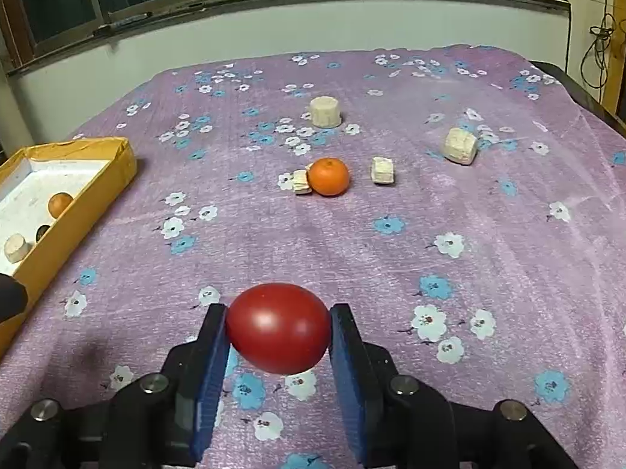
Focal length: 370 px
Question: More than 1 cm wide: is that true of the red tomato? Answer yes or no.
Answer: Yes.

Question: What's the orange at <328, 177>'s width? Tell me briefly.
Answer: Roughly 3.6 cm.

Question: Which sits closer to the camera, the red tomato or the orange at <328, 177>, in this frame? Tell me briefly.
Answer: It looks like the red tomato is nearer.

